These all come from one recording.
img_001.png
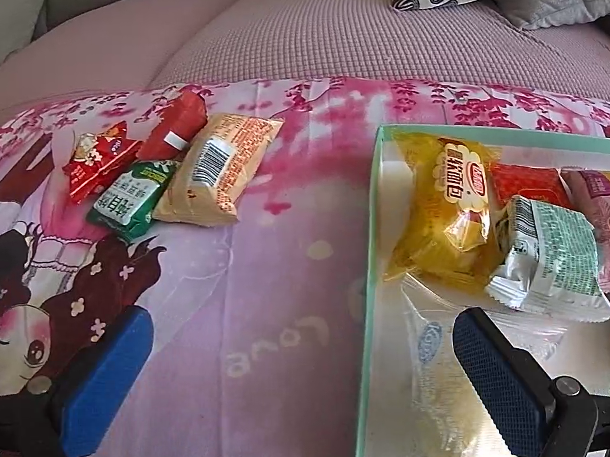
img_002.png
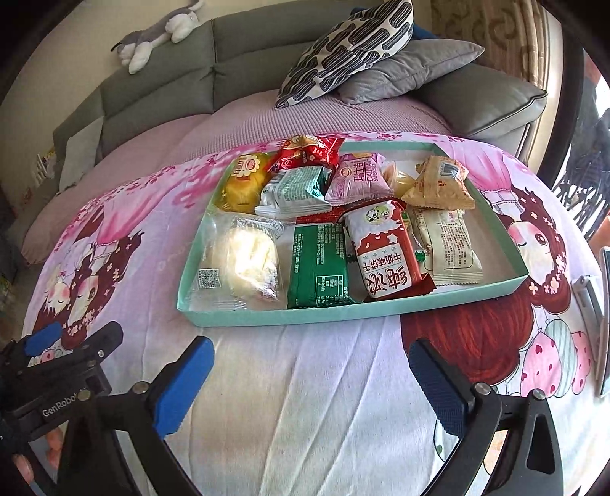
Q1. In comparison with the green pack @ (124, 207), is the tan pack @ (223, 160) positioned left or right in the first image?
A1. right

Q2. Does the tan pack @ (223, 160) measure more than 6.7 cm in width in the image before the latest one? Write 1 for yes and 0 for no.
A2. 0

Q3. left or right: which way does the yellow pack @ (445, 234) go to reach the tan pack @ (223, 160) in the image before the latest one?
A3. left

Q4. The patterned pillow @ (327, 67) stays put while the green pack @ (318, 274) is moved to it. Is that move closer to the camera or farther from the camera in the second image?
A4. farther

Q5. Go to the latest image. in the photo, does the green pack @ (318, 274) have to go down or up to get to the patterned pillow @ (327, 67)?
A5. up

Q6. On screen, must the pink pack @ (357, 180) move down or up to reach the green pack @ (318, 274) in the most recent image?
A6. down

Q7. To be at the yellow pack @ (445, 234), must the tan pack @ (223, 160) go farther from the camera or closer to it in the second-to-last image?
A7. closer

